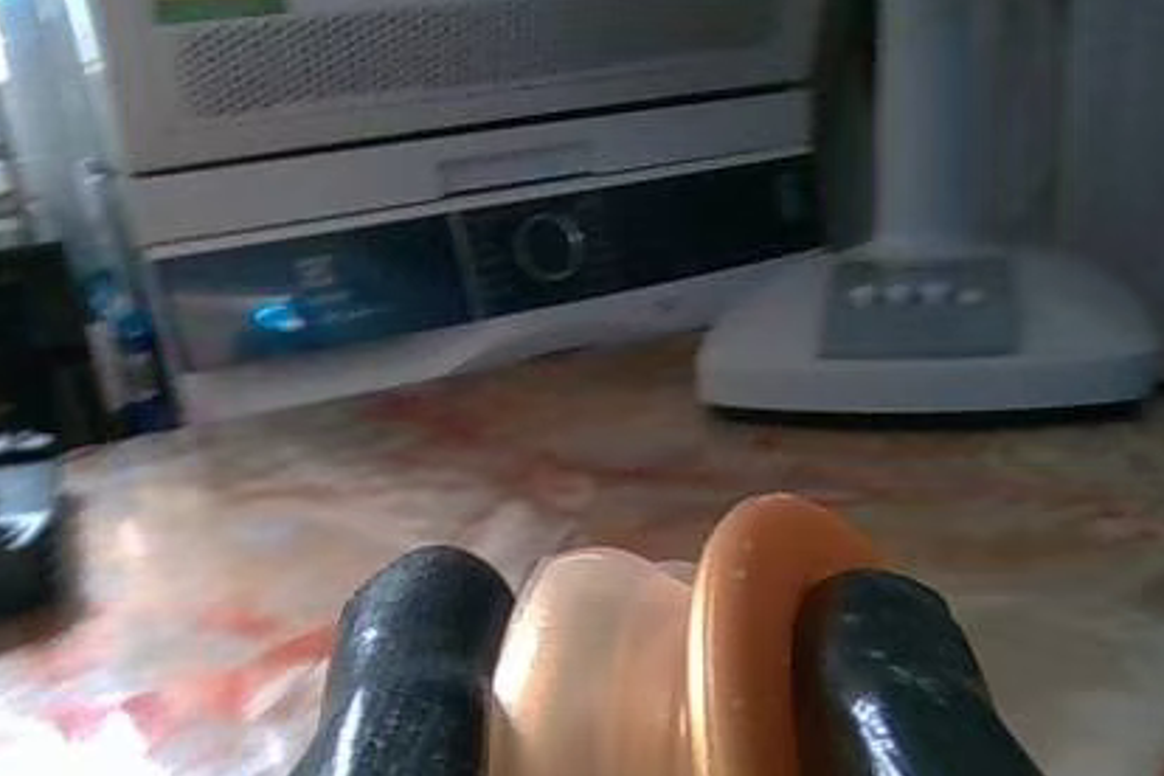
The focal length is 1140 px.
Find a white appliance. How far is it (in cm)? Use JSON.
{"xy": [428, 127], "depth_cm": 78.3}
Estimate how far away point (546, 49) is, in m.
0.79
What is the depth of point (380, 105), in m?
0.77
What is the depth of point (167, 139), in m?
0.74
